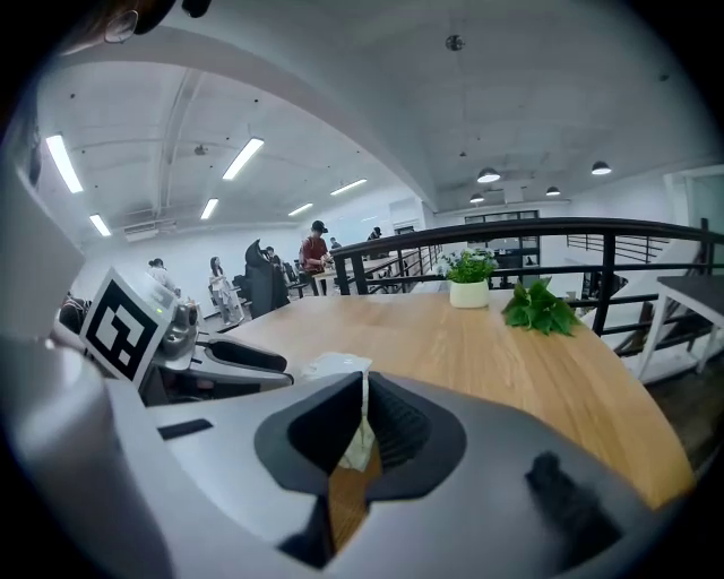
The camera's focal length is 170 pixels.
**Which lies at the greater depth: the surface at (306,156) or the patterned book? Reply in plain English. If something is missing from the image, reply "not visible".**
not visible

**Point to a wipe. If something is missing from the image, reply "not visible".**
(334,365)

